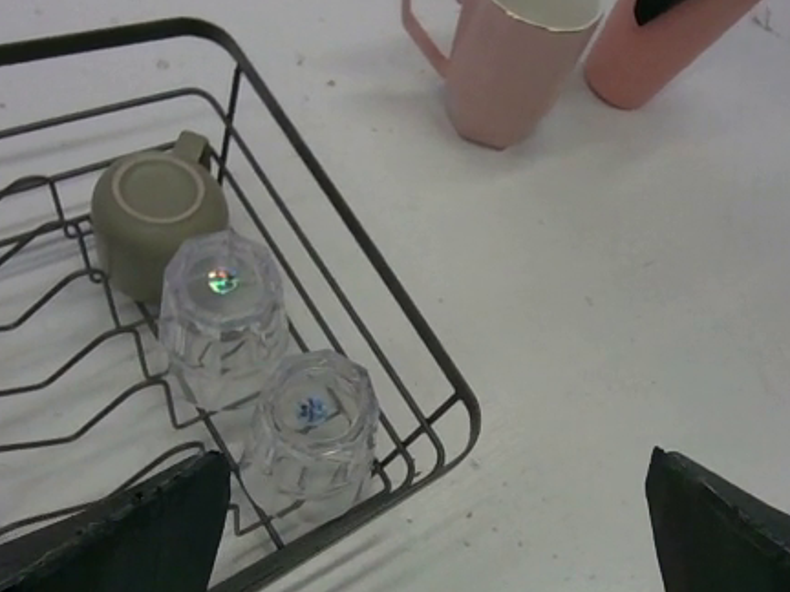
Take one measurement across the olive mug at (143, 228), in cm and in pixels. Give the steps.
Real span ≈ 6.0 cm
Edges: (98, 243), (225, 202)
Span in the image = √((225 − 98)² + (243 − 202)²) = 133 px
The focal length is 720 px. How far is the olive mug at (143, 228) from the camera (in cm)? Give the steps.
Distance from the camera = focal length × real span ÷ span in the image = 720 × 6.0 ÷ 133 = 32.5 cm
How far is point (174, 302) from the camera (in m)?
0.294
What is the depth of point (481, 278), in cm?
45.4
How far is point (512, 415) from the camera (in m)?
0.419
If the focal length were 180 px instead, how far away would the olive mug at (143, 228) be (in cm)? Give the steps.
Distance from the camera = focal length × real span ÷ span in the image = 180 × 6.0 ÷ 133 = 8.1 cm
